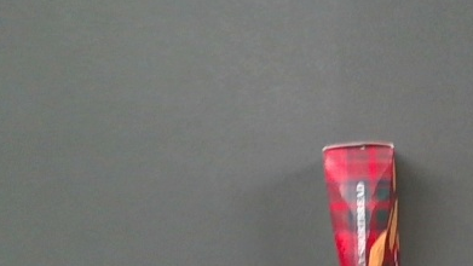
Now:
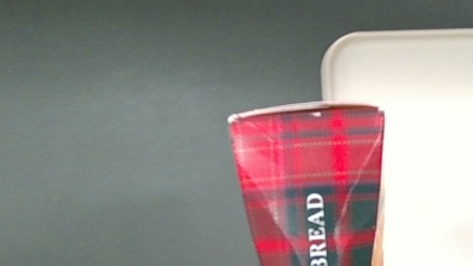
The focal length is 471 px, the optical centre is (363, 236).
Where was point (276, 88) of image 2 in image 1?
out of view
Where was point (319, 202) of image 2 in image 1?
moved
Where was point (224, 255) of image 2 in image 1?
[434, 78]
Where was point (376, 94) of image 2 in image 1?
out of view
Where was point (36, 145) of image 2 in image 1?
out of view
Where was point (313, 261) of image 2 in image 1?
moved
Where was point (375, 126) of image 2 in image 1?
moved
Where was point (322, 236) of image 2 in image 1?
moved
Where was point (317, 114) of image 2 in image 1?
moved
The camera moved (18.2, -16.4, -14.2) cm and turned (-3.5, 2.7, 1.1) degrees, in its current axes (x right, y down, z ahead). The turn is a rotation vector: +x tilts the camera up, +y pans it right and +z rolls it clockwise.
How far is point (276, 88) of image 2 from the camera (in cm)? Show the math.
In image 1: out of view, so can't triangulate
Estimated depth: about 46.6 cm
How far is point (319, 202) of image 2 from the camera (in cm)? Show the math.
In image 1: it moved, so can't triangulate
Estimated depth: about 12.6 cm
